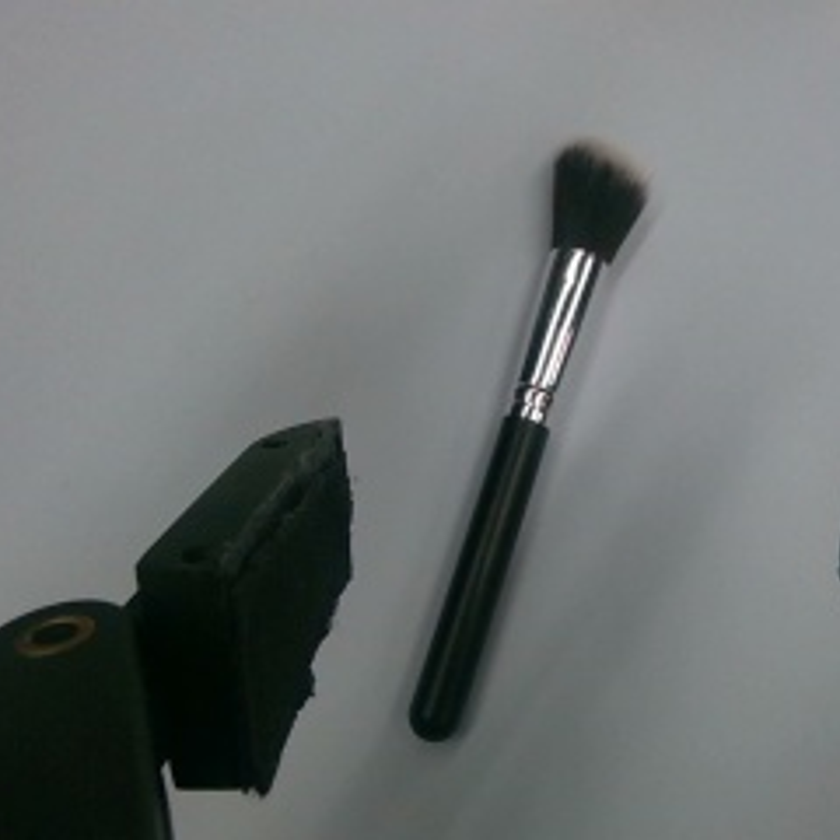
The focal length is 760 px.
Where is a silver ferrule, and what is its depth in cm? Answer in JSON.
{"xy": [575, 267], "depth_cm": 19.2}
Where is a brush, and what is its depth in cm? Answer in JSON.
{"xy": [596, 180], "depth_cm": 19.3}
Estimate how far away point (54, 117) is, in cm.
22.5
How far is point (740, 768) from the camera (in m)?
0.167
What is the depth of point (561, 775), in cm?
16.9
